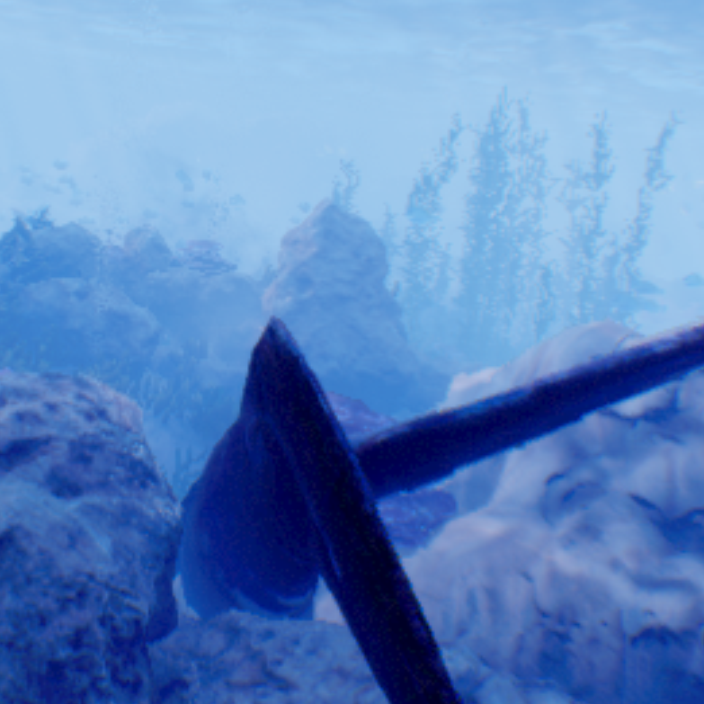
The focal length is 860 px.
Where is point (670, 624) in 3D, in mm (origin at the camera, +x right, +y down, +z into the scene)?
(2369, 2052, 7754)

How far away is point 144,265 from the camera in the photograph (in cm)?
1821

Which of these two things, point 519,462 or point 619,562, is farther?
point 519,462

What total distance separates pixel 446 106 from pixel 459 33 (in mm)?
26904

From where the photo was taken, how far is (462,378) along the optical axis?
14736 mm

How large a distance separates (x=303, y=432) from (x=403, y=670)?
91 cm

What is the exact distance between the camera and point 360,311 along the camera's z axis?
17.1 metres

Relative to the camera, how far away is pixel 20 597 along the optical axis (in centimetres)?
541

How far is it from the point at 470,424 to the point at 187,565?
566 cm

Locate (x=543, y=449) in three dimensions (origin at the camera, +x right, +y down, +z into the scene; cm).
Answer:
(185, 92, 968)

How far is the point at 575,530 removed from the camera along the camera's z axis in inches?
336

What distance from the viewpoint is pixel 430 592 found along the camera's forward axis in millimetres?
8547

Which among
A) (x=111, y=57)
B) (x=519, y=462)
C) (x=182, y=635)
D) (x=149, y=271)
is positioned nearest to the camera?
(x=182, y=635)

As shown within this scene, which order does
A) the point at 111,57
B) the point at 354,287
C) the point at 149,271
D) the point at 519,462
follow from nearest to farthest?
the point at 519,462 → the point at 354,287 → the point at 149,271 → the point at 111,57

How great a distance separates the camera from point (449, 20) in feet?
116

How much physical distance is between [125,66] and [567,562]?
64.3 m

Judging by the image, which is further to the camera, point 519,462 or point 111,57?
point 111,57

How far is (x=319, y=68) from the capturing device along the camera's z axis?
53.1 meters

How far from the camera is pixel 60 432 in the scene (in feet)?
23.0

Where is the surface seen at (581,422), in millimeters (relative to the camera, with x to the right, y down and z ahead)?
(2247, 638, 9765)

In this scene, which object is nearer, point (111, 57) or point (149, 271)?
point (149, 271)

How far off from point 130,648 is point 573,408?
3278mm

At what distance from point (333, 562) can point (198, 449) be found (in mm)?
11362
